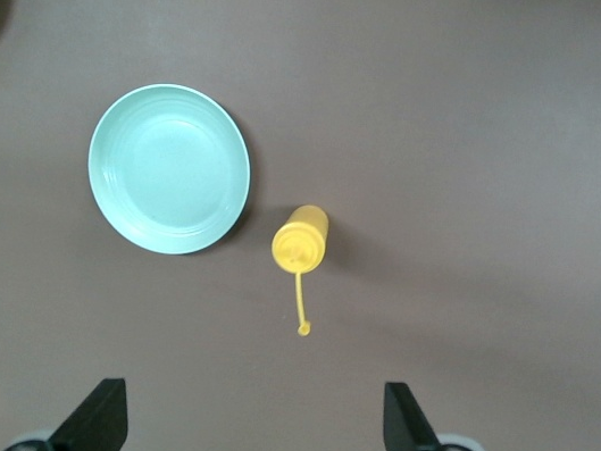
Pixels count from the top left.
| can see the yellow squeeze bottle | Yes. |
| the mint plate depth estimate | 21.0 inches. |
